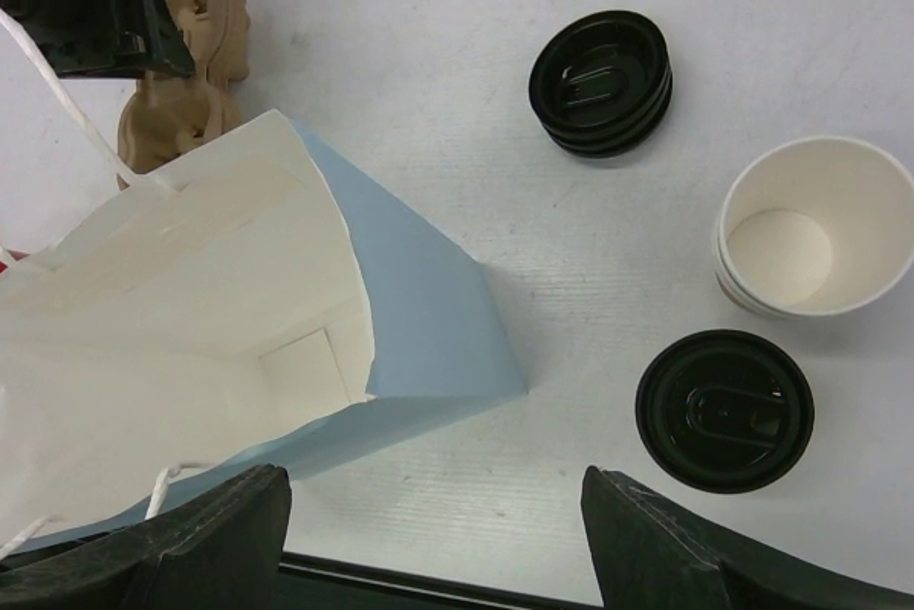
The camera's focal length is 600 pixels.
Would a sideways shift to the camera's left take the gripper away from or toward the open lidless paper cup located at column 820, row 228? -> Away from.
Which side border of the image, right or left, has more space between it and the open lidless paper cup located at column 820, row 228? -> Left.
